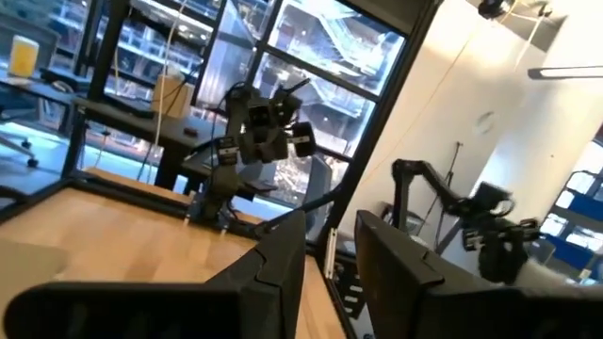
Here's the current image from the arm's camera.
> Could you estimate how far point column 537, row 201 is from the camera, in meters? No need to be exact.
approx. 3.1 meters
> Could you estimate how far point column 535, row 15 is from the camera, in meters? No need to be exact.
approx. 3.2 meters
> Could you estimate how far point column 174, row 260 is from the camera, in meters? No need to be exact.
approx. 0.7 meters
